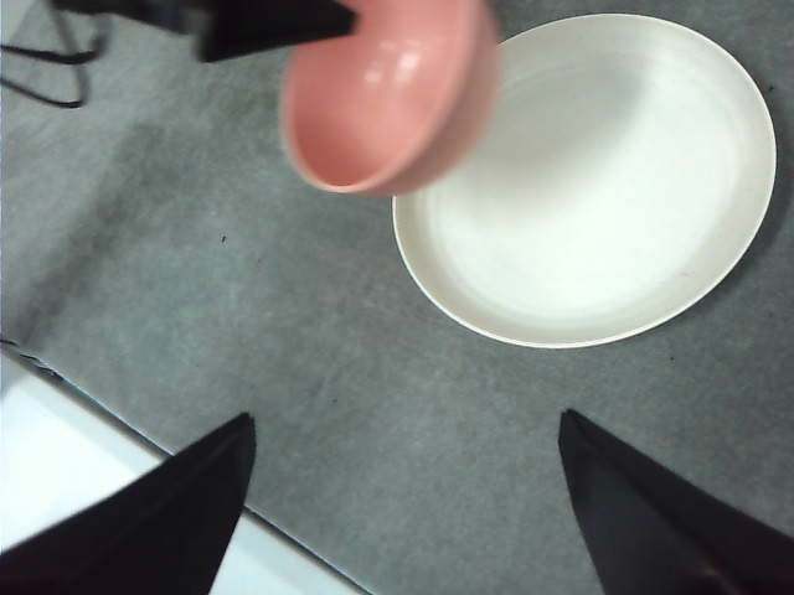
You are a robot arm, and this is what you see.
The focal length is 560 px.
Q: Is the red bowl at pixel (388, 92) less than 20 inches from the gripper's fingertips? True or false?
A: true
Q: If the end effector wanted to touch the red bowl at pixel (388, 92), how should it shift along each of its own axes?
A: left by 1.1 centimetres, then up by 6.5 centimetres, then forward by 23.1 centimetres
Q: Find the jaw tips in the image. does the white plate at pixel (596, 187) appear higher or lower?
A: higher
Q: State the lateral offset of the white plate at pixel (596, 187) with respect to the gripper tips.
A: right by 10.8 centimetres
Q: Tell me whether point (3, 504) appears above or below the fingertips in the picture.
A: below
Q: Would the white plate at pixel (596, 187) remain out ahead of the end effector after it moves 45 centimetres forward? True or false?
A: false
